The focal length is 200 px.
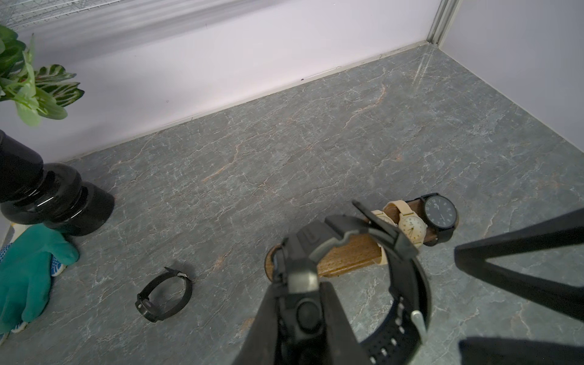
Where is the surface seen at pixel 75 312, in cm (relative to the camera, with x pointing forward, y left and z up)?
(32.8, 35.1, -19.9)

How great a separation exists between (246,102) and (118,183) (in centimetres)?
34.3

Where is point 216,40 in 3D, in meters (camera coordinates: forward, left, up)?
(0.459, 0.175, 0.293)

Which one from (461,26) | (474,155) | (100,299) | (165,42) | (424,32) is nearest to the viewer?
(100,299)

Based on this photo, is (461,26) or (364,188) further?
(461,26)

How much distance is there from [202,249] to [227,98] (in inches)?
14.89

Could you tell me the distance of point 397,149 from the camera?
1.386 ft

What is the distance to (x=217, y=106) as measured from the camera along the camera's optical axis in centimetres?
55.4

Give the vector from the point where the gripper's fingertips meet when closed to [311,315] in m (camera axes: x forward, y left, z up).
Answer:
(-0.024, -0.006, 0.006)

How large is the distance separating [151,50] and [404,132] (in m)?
0.566

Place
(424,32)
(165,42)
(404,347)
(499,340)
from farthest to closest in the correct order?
(424,32)
(165,42)
(404,347)
(499,340)

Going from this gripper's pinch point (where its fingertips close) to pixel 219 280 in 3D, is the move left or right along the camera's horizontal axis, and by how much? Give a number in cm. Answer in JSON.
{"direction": "left", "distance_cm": 12.1}

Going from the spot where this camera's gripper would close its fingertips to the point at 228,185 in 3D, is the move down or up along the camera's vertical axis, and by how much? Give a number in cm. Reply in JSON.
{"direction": "up", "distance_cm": 4.0}

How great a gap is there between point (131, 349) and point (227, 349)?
143 millimetres

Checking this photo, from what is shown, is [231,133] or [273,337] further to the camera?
[231,133]

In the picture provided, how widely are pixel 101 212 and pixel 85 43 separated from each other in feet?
1.006

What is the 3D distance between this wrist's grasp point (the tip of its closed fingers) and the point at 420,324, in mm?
69

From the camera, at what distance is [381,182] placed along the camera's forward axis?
38.8 centimetres

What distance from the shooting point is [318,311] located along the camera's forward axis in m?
0.072

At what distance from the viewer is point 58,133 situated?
0.490m

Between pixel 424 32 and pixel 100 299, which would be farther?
pixel 424 32

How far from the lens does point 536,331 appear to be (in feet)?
0.851

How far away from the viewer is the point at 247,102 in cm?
54.7

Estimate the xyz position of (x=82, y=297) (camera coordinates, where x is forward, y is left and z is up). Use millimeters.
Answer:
(338, 351, -183)

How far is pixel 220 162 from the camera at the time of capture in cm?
45.3

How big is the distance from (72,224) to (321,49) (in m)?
0.647

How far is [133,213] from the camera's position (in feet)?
1.346
